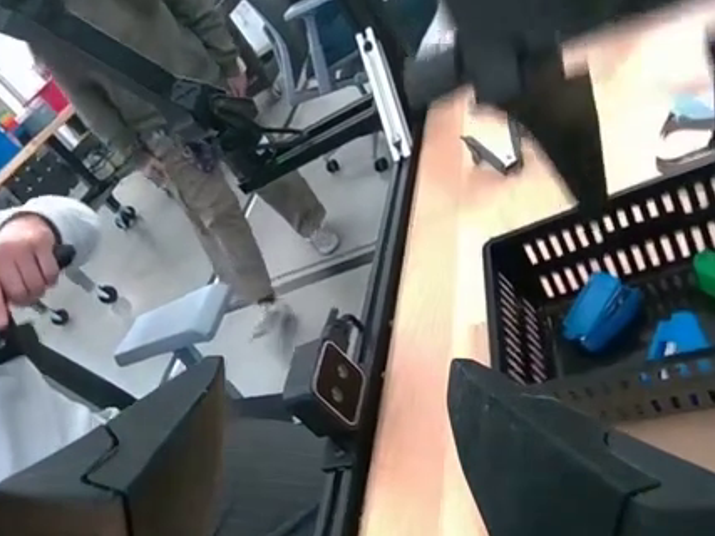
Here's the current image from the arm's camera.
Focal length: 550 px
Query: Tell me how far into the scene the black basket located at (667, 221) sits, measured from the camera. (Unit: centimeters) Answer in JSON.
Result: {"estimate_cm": 27}
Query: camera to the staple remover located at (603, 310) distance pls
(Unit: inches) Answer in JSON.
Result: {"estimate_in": 11}
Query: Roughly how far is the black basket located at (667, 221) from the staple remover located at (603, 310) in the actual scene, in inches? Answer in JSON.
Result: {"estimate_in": 2}
